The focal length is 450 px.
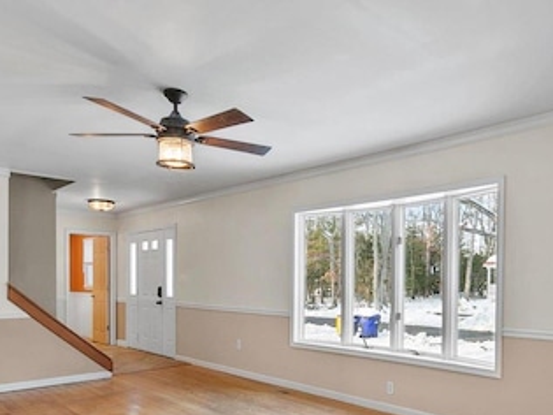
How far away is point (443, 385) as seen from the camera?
3.73m

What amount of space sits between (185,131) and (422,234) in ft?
7.87

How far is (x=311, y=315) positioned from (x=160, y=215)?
3702mm

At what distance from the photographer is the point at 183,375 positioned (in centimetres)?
608

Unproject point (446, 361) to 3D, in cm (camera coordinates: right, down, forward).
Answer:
(155, 140, 379)

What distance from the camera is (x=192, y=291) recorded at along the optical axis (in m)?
7.05

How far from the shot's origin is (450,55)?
266 centimetres

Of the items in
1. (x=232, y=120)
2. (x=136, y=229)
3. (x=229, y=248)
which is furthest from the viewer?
(x=136, y=229)

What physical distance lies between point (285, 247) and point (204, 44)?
325 cm

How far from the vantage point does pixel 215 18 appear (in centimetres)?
245

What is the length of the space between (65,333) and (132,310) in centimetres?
241

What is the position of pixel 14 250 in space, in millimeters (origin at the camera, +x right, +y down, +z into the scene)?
(-3351, 644, 6430)

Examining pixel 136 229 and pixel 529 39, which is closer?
pixel 529 39

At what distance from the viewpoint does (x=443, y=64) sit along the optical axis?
2.76m

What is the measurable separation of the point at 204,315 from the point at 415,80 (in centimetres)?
488

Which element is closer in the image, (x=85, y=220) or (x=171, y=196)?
(x=171, y=196)

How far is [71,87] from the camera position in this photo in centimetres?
338

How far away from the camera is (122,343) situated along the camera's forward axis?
28.1 ft

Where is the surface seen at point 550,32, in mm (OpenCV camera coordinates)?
(1428, -885, 2359)

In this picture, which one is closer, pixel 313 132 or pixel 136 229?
pixel 313 132

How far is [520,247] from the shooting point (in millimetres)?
3443

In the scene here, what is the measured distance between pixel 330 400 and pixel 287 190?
2.53 meters

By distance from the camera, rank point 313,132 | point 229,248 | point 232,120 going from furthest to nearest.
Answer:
1. point 229,248
2. point 313,132
3. point 232,120
